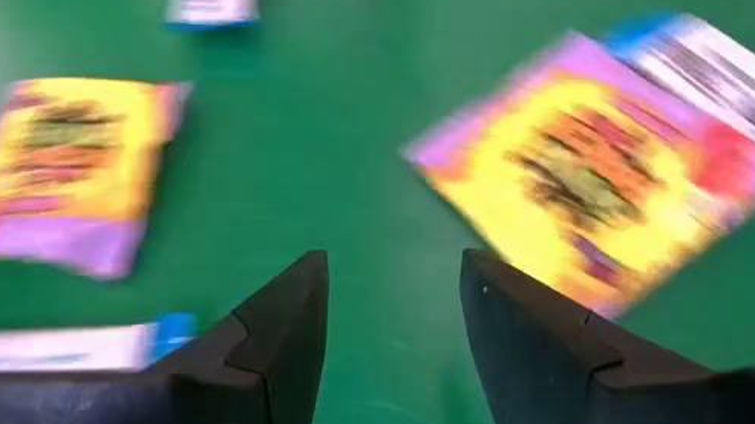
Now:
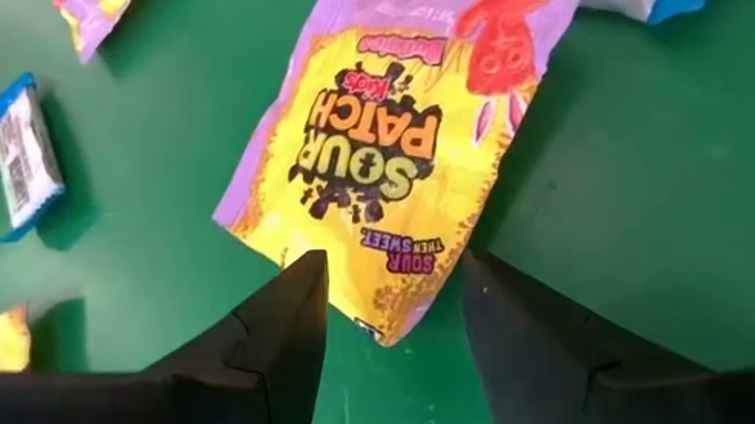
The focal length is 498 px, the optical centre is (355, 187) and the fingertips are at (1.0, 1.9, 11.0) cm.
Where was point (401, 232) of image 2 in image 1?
[606, 251]
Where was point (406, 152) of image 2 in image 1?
[627, 197]
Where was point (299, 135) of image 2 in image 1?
[527, 133]
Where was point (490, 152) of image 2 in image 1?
[695, 229]
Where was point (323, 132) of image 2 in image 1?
[561, 145]
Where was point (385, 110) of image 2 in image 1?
[622, 159]
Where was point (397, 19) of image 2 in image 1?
[651, 101]
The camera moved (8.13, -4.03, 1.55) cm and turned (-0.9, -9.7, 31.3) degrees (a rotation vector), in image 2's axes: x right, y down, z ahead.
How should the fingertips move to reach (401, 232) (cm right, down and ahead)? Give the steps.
Match in image 1: (606, 251)
Lens distortion: small
Corrected for the turn = (606, 251) rotated by (0.9, 9.7, -31.3) degrees = (713, 71)
Parallax in x = 713 − 401 = 312 px
Pixels from centre = 713 − 355 = 358 px
Depth = (focal length × move right − pixels from centre × move ahead) ÷ parallax = (498 × 8.13 − 358 × 1.55) ÷ 312 = (4048.74 − 554.9) ÷ 312 = 3493.84 ÷ 312 = 11.2 cm
Right of the camera = (x − centre x) × depth ÷ focal length = (401 − 355) × 11.2 ÷ 498 = 1.0 cm
Down from the camera = (y − centre y) × depth ÷ focal length = (232 − 187) × 11.2 ÷ 498 = 1.0 cm
From the fingertips = (right, down, depth) − fingertips = (1.0, 1.0, 11.2) − (1.0, 1.9, 11.0) = (0.0, -0.9, 0.2) cm
Between the fingers? maybe
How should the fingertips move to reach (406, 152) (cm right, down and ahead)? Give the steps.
Match in image 1: (627, 197)
Lens distortion: small
Corrected for the turn = (627, 197) rotated by (0.9, 9.7, -31.3) degrees = (703, 7)
Parallax in x = 703 − 406 = 297 px
Pixels from centre = 703 − 355 = 348 px
Depth = (focal length × move right − pixels from centre × move ahead) ÷ parallax = (498 × 8.13 − 348 × 1.55) ÷ 297 = (4048.74 − 539.4) ÷ 297 = 3509.34 ÷ 297 = 11.8 cm
Right of the camera = (x − centre x) × depth ÷ focal length = (406 − 355) × 11.8 ÷ 498 = 1.2 cm
Down from the camera = (y − centre y) × depth ÷ focal length = (152 − 187) × 11.8 ÷ 498 = -0.8 cm
From the fingertips = (right, down, depth) − fingertips = (1.2, -0.8, 11.8) − (1.0, 1.9, 11.0) = (0.2, -2.7, 0.8) cm
Between the fingers? no
